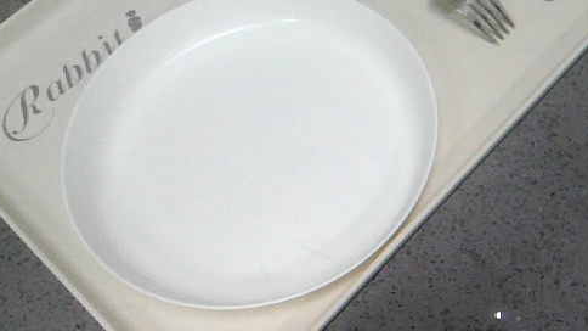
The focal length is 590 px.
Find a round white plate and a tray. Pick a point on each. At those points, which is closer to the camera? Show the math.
Round white plate: pixel (249, 147), depth: about 30.7 cm
Tray: pixel (41, 56), depth: about 34.8 cm
Compare the depths: 30.7 < 34.8
Answer: round white plate
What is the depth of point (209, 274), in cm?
28.0
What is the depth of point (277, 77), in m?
0.323
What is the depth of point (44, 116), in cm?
33.0
